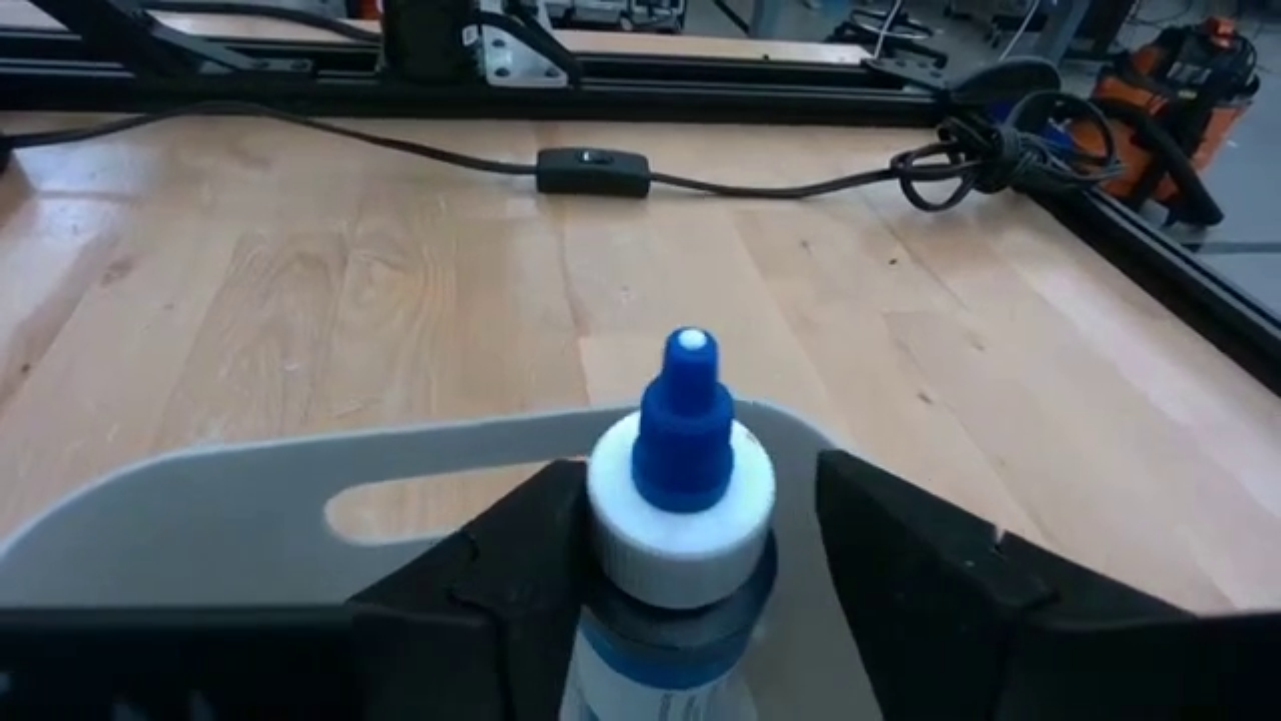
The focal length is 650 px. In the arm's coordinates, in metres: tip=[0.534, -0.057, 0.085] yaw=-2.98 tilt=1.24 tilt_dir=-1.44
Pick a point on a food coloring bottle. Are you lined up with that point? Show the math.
Food coloring bottle: pixel (681, 471)
Going straight down, the gripper lands at: (707, 474)
Gap right in the image ~ -0.006 m
Gap up in the image ~ -0.014 m
Image right, in the arm's axes = (cos(yaw), sin(yaw)) = (cos(-2.98), sin(-2.98)) = (-0.987, -0.161)
Image up, in the arm's axes = (-sin(yaw), cos(yaw)) = (0.161, -0.987)
Move = gap right * image right + gap up * image up = -0.006 * (-0.987, -0.161) + (-0.014) * (0.161, -0.987) = (0.004, 0.015) m
Target = tip + move = (0.534, -0.057) + (0.004, 0.015) = (0.538, -0.042) m
Length of the move = sqrt(0.004**2 + 0.015**2) = 0.016 m
Lined up (within 0.02 m)? 0.016 < 0.02, so yes
